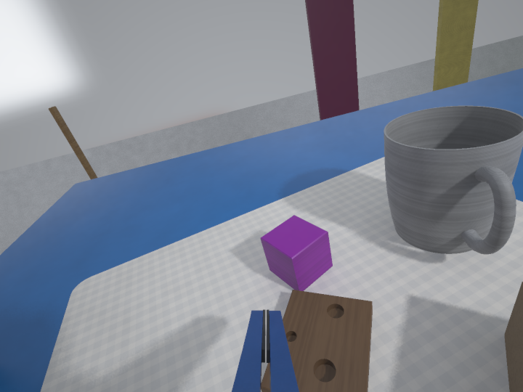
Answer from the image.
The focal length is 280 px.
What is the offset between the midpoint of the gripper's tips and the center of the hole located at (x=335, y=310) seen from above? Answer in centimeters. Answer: 4.6
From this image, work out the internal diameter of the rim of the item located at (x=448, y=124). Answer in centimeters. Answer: 8.4
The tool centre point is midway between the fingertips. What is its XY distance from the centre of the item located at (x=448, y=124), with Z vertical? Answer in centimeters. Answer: 17.9
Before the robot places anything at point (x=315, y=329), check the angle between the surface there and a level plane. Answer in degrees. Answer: 0
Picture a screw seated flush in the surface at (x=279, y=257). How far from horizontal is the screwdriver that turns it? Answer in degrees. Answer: 0
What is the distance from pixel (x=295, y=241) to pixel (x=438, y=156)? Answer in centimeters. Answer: 11.3
